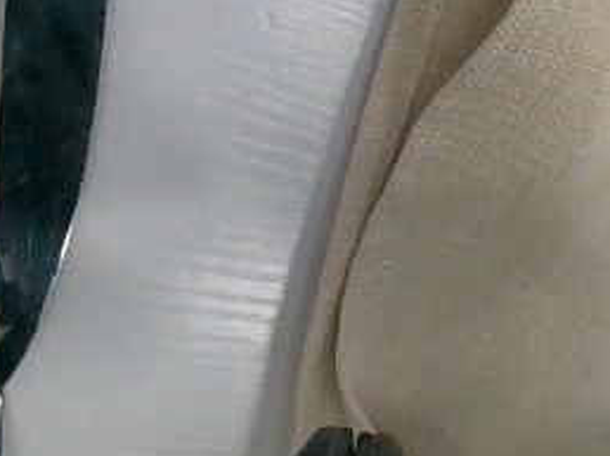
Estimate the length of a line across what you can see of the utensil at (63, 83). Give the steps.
Actual size ≈ 1.7 cm
Edges: (0, 80), (99, 86)
Apparent size = √((99 - 0)² + (86 - 80)²) = 99 px
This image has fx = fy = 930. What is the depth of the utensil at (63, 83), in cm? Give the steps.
Distance from the camera = focal length × actual size / apparent size = 930 × 1.7 / 99 = 16.0 cm
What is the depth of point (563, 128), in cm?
20.5
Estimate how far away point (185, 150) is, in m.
0.187
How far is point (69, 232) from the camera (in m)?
0.184
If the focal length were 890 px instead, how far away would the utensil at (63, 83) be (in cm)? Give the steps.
Distance from the camera = focal length × actual size / apparent size = 890 × 1.7 / 99 = 15.3 cm
